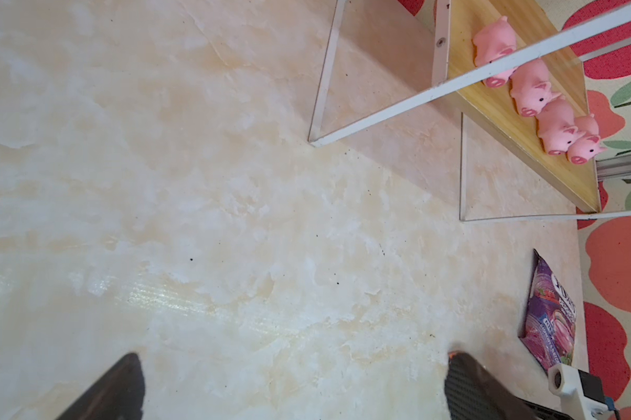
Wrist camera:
required lateral move for the pig at column 531, row 92:
Right
jaw tips to the pig at column 531, row 92 forward along the gripper's pointing direction:
23.1 centimetres
